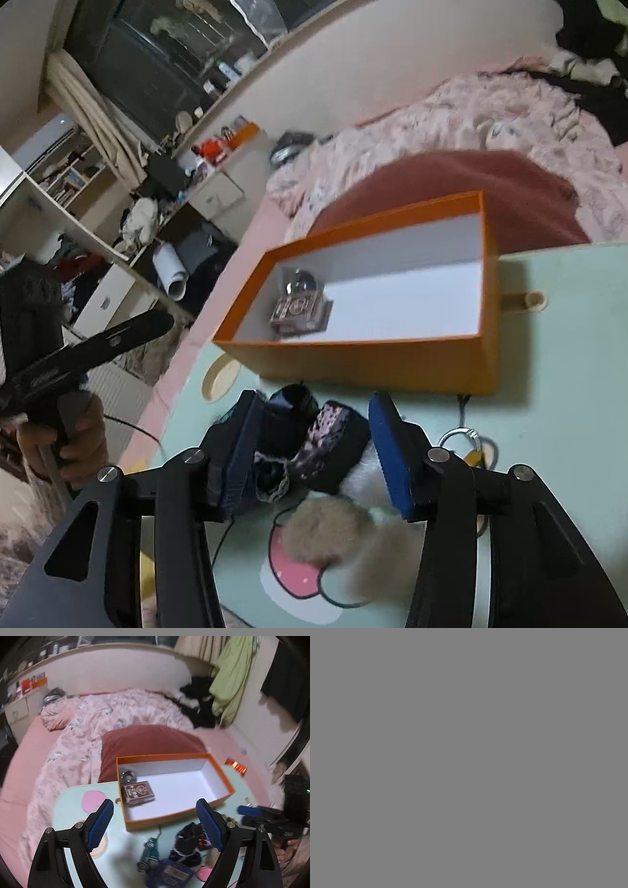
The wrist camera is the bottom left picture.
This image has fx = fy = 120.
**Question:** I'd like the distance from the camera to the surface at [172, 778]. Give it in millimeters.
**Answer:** Its depth is about 292 mm.

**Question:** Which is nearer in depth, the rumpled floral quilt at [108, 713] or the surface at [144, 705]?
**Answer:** That's the rumpled floral quilt at [108, 713].

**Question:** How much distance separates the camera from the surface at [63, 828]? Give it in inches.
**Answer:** 6.3 in, roughly.

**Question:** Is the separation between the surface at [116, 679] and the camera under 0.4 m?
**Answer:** no

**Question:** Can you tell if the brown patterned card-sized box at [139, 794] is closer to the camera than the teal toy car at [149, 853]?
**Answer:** no

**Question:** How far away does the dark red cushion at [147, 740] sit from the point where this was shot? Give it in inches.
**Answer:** Roughly 11.9 in from the viewpoint.

